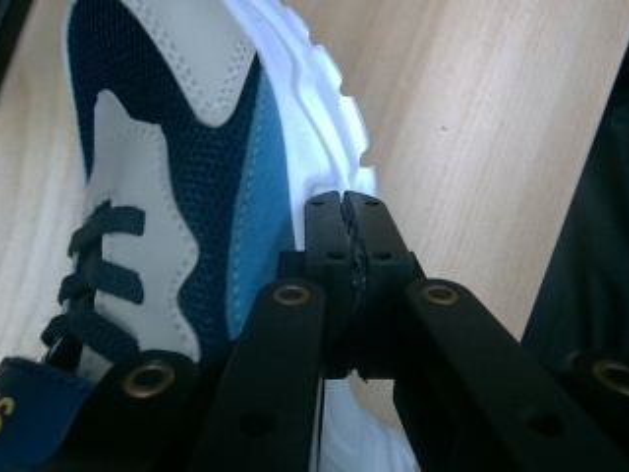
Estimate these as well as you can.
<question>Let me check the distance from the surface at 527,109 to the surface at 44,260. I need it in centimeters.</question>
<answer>As the crow flies, the surface at 527,109 to the surface at 44,260 is 22.3 cm.</answer>
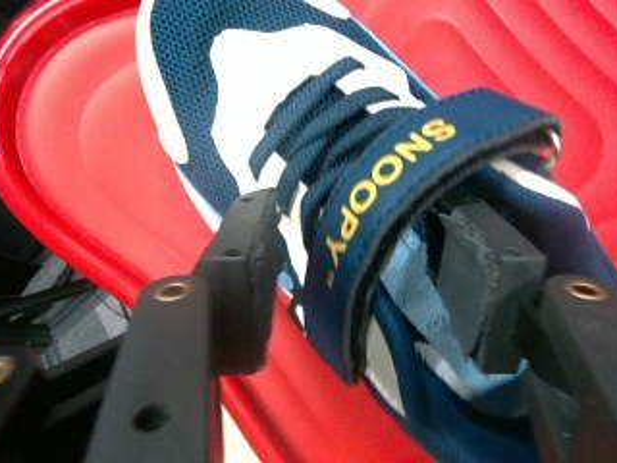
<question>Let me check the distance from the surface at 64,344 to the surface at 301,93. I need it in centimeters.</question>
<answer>As the crow flies, the surface at 64,344 to the surface at 301,93 is 171.7 cm.</answer>
